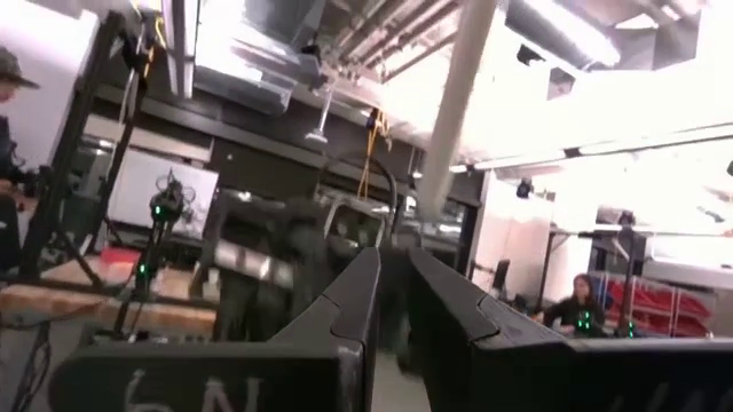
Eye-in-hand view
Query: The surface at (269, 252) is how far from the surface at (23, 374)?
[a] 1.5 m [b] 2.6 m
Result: a
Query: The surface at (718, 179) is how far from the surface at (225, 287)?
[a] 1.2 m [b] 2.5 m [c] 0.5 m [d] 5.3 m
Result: d
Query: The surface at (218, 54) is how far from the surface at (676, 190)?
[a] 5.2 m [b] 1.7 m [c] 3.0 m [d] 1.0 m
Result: a
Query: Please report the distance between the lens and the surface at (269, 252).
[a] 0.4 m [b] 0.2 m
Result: b
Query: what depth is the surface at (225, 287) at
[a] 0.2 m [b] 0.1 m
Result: a
